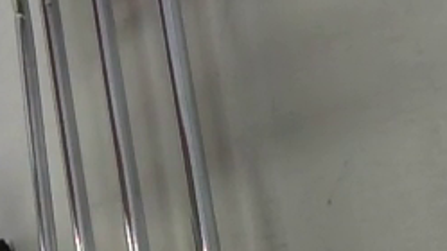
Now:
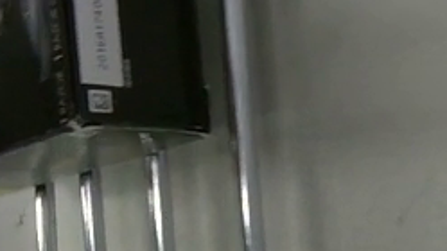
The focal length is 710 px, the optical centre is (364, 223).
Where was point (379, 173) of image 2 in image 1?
[309, 163]
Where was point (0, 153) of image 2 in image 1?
moved
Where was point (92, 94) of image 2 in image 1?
moved
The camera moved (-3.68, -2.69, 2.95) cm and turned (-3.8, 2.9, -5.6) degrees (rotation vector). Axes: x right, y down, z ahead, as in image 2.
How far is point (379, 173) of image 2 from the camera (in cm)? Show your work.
Match in image 1: (309, 163)
Lens distortion: small
With the camera's turn undone = (309, 163) rotated by (3.8, -2.9, 5.6) degrees = (281, 108)
Parallax in x = 281 - 379 = -98 px
Pixels from centre = 281 - 364 = -83 px
Depth = (focal length * move right - pixels from centre * move ahead) / parallax = (710 * (-3.68) - (-83) * 2.95) / (-98) = (-2612.8 - (-244.85)) / (-98) = -2367.95 / (-98) = 24.2 cm
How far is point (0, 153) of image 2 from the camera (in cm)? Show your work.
Match in image 1: it moved, so can't triangulate
Depth by eye ≈ 25.4 cm
